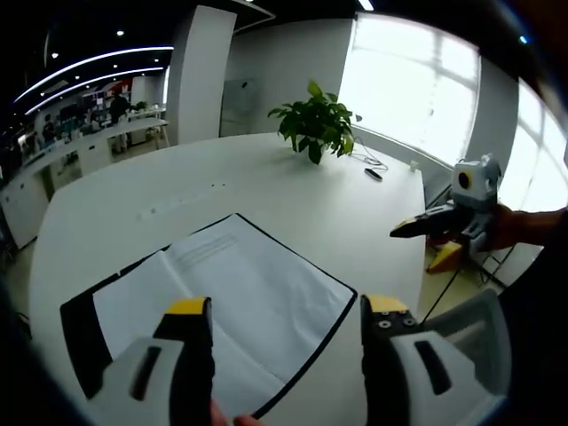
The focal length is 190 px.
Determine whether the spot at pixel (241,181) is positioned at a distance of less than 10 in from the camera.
nope

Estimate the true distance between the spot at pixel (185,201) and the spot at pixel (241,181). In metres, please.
0.197 m

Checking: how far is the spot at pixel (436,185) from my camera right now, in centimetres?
79.3 cm

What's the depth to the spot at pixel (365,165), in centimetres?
102.3 cm

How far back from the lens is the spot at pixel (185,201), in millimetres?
445 mm

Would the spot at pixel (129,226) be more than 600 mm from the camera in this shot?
nope

